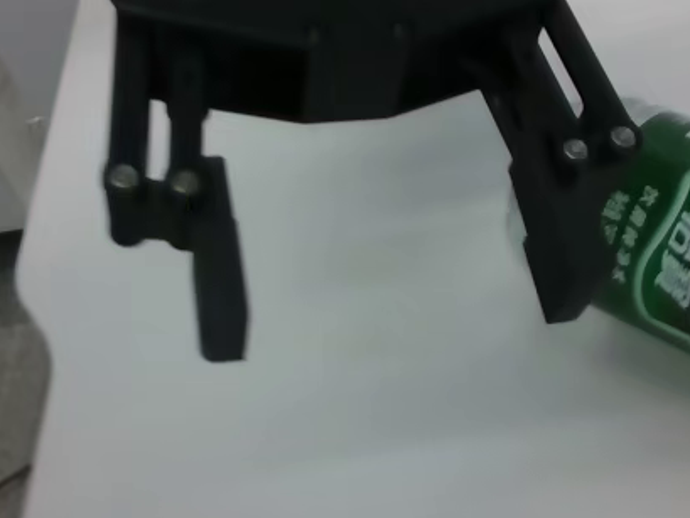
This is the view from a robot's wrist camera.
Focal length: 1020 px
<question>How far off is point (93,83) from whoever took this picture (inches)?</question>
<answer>18.8 in</answer>
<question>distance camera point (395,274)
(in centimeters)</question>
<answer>34.7 cm</answer>
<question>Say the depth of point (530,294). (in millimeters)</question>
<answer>325 mm</answer>
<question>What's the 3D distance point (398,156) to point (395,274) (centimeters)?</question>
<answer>6.0 cm</answer>
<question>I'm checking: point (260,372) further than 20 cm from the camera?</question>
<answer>Yep</answer>
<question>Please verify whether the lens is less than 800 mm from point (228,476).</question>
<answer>Yep</answer>
